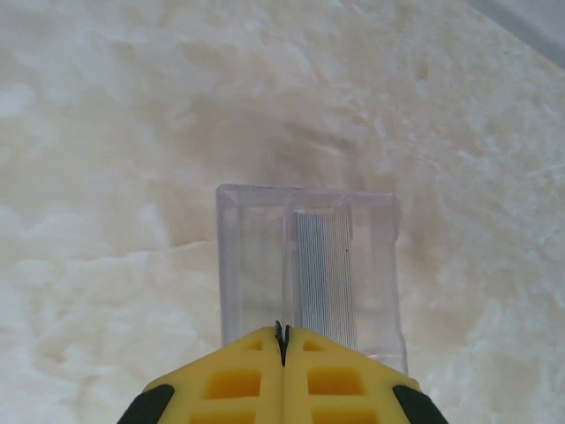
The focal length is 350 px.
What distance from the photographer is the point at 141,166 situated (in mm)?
185

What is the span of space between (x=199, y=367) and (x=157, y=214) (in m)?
0.13

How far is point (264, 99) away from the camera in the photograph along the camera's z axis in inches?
8.42

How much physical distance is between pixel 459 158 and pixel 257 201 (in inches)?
6.64

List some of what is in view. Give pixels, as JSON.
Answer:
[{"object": "clear card holder", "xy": [309, 266]}]

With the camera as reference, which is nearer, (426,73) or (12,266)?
(12,266)

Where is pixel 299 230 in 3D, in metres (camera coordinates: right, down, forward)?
(0.010, 0.009, 0.212)

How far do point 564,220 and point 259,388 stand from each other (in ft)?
1.17

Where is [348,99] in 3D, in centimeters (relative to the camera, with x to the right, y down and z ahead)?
(4.5, -7.9, 23.6)

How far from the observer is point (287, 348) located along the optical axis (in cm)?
7.7

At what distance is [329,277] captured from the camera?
21.6 centimetres

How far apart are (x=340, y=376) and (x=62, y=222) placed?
158 mm

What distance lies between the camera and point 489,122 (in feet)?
0.93

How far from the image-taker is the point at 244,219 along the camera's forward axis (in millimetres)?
202

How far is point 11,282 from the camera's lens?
0.16 meters

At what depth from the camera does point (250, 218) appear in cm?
20.3

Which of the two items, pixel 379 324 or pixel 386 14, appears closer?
pixel 379 324
